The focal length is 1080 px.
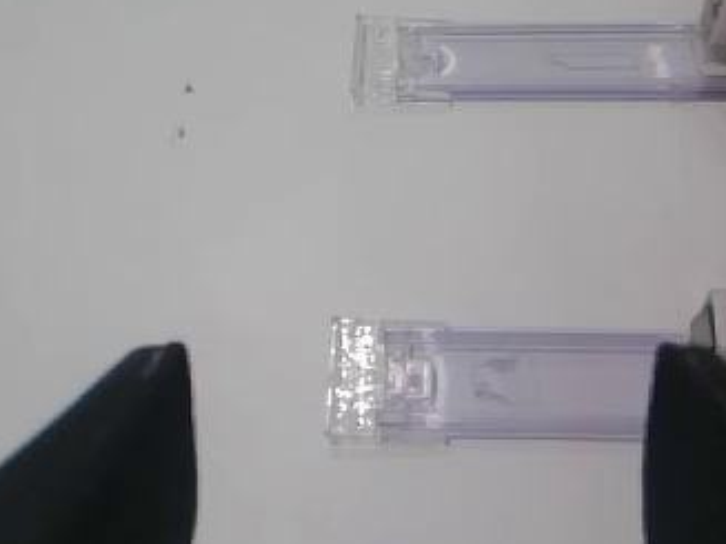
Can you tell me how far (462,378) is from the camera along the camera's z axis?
0.337 metres

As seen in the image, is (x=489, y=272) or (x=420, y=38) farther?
(x=420, y=38)

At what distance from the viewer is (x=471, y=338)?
1.125 ft

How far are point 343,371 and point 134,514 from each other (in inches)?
9.50

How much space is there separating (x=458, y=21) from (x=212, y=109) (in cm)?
9.9

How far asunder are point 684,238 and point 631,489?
85 mm

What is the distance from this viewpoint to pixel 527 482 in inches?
12.62

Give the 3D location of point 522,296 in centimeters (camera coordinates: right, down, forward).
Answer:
(5.1, 0.8, 34.8)

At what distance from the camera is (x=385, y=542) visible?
0.316 metres

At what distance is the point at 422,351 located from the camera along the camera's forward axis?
0.342m

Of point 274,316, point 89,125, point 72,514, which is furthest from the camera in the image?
point 89,125

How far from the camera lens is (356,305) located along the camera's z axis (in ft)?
1.155

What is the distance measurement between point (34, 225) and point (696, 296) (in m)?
0.221

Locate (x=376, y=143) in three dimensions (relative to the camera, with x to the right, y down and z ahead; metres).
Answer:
(0.005, -0.045, 0.382)

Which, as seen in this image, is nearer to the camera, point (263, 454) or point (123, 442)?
point (123, 442)

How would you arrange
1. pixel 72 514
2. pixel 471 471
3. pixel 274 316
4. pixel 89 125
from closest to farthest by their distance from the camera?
1. pixel 72 514
2. pixel 471 471
3. pixel 274 316
4. pixel 89 125

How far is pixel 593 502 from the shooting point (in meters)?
0.316

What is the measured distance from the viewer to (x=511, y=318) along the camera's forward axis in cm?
34.5

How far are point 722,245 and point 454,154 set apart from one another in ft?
0.310

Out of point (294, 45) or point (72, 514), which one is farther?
point (294, 45)

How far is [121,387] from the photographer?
0.106 metres

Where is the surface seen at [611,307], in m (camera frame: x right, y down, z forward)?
(0.078, 0.011, 0.344)
